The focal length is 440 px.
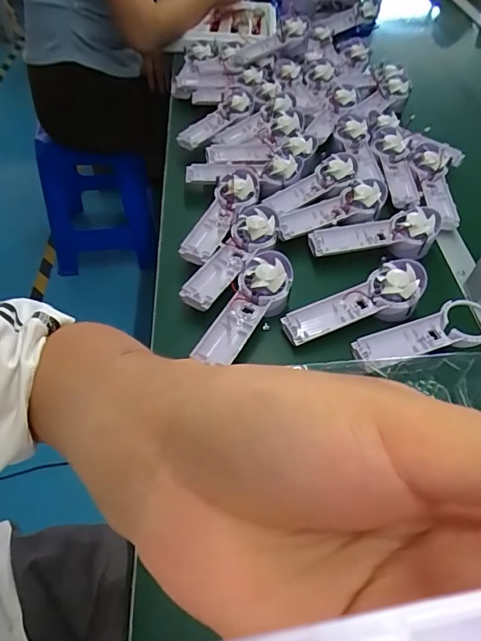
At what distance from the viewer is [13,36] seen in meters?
2.08

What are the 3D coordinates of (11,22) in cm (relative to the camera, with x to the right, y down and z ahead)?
(-105.8, -137.5, 205.1)

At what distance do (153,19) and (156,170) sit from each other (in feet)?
1.37

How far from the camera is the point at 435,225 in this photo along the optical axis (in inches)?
23.18

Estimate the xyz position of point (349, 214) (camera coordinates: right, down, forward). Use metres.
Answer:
(0.152, -0.148, 0.622)

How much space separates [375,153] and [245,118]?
23.4cm

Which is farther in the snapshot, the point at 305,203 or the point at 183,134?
the point at 183,134

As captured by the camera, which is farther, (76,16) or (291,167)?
(76,16)

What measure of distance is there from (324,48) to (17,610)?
44.90 inches

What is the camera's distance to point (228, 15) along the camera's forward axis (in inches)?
40.88

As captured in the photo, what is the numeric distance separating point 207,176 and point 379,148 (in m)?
0.29

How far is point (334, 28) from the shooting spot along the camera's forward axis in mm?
1020

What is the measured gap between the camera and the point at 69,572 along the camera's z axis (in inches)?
16.53

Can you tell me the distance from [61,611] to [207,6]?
1227 millimetres

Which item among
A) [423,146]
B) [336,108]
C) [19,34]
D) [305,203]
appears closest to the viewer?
[305,203]

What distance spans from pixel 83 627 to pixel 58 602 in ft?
0.10

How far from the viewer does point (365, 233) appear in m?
0.61

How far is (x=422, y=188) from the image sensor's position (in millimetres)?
677

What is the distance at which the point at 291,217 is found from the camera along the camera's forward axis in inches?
24.27

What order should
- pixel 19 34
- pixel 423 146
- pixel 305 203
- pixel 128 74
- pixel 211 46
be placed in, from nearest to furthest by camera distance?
pixel 305 203 < pixel 423 146 < pixel 211 46 < pixel 128 74 < pixel 19 34

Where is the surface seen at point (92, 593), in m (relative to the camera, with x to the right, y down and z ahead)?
(-0.139, 0.258, 0.418)

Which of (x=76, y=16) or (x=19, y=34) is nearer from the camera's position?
(x=76, y=16)

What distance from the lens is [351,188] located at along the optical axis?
648 millimetres
